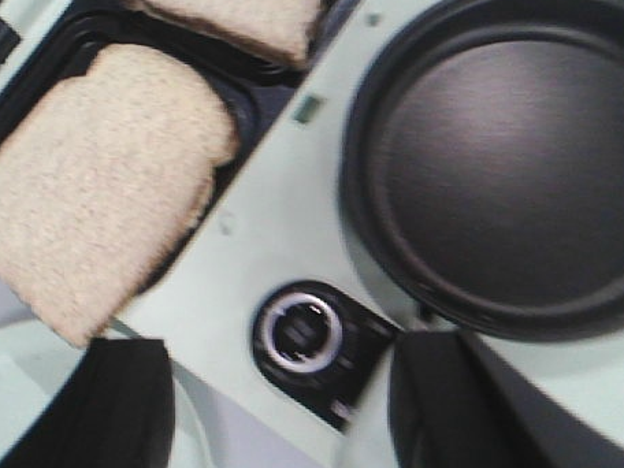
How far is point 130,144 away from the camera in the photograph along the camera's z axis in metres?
0.319

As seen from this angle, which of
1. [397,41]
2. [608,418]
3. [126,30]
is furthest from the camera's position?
[126,30]

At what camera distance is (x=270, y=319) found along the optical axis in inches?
11.14

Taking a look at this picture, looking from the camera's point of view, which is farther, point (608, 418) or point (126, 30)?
point (126, 30)

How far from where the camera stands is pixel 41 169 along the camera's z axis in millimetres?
321

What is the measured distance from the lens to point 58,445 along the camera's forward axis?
0.283 ft

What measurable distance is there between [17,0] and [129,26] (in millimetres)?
59

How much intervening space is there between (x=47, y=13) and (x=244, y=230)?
6.59 inches

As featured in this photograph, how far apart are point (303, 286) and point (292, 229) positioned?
28mm

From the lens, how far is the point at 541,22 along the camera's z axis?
0.321 meters

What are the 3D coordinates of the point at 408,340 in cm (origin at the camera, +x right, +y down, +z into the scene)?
(1.5, 1.7, 11.0)

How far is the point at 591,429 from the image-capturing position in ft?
0.285

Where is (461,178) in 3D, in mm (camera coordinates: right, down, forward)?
(68, -25, 312)

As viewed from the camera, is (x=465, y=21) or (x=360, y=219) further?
(x=465, y=21)

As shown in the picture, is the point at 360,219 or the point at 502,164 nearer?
the point at 360,219

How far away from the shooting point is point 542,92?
1.045 feet

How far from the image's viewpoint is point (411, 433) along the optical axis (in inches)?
3.99

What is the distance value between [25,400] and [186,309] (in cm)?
12.3

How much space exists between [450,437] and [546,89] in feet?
0.863

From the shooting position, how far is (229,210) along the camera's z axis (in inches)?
12.53

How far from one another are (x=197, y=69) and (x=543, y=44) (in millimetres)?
168

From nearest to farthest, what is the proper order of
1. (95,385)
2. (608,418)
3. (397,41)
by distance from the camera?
(95,385)
(608,418)
(397,41)

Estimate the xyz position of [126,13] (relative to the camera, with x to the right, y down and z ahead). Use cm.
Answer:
(-9.9, -11.8, 35.1)
